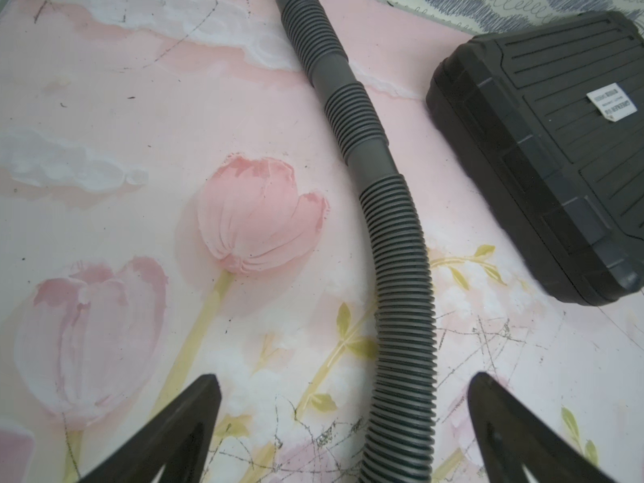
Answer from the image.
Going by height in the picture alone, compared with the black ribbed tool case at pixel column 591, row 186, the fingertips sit lower.
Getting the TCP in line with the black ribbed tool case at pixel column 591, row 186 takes 22.7 centimeters to the right and 1.3 centimeters up.
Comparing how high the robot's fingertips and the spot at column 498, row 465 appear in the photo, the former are higher.
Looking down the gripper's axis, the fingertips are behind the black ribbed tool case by 17.7 centimeters.
